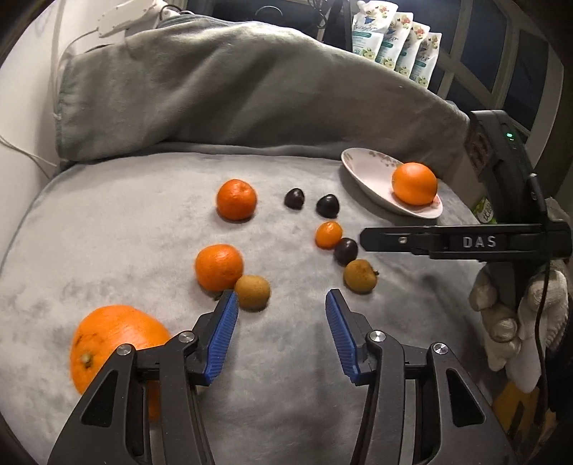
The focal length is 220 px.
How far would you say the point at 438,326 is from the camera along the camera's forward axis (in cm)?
15.8

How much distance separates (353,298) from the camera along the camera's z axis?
171 mm

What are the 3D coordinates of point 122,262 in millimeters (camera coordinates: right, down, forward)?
(-137, 21, 152)

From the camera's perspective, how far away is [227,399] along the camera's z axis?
0.336 ft

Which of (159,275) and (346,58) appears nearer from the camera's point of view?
(159,275)

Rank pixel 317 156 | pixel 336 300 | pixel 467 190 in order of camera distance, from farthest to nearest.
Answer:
1. pixel 467 190
2. pixel 317 156
3. pixel 336 300

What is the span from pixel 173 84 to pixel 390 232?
0.309 metres

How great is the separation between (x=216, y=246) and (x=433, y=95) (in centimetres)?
47.1

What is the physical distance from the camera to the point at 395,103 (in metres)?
0.296

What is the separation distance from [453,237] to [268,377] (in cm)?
13.9

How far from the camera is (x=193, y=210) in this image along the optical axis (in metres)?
0.211

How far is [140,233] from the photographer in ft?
0.582

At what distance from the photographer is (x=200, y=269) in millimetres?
143

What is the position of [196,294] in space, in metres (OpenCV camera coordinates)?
(-0.063, 0.042, 0.150)

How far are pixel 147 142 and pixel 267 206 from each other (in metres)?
0.214

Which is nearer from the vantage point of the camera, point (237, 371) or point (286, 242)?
point (237, 371)

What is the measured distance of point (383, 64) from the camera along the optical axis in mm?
381
